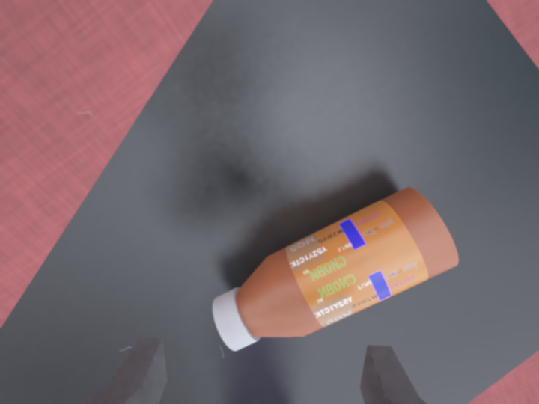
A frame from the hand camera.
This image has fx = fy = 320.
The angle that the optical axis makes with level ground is 66°.
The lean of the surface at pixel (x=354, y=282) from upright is 73°.
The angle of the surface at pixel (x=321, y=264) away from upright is 37°.
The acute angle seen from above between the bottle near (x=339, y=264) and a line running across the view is 28°.
